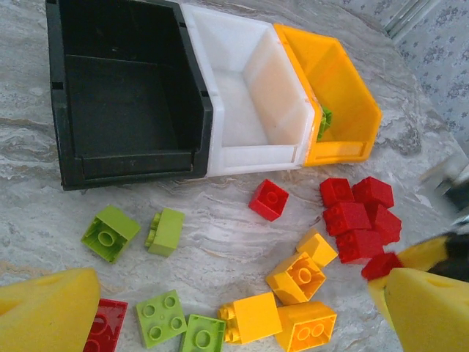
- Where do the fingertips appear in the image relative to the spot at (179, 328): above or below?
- Above.
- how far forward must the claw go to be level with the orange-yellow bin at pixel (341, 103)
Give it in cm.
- 35.9 centimeters.
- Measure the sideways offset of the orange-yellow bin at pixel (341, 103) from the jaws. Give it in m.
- Right 0.146 meters.
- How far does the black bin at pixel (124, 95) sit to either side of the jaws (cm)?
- Left 12.8 centimeters.
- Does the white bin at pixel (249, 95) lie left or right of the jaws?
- Right.
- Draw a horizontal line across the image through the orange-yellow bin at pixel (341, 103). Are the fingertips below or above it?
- Below.
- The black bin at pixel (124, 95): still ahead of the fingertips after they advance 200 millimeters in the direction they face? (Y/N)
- Y.
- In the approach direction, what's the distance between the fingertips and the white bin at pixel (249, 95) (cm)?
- 33.8 centimeters.
